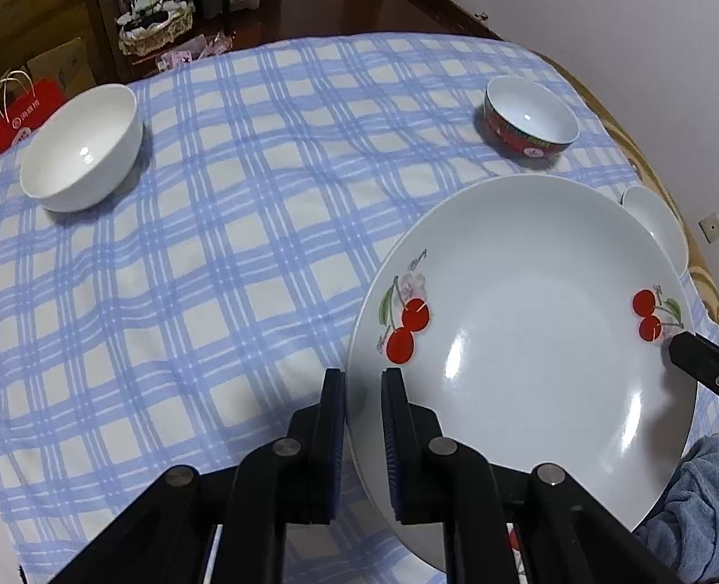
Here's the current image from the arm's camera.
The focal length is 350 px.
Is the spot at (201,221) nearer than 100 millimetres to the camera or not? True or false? false
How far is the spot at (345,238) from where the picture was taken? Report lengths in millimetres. 260
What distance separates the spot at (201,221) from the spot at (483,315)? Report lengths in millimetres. 216
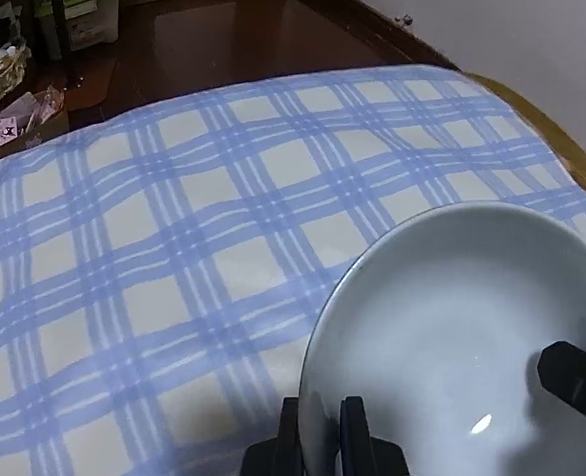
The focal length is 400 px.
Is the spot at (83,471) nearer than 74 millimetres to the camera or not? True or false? false
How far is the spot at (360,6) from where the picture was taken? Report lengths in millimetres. 1450
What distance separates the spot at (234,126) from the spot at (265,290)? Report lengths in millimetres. 118
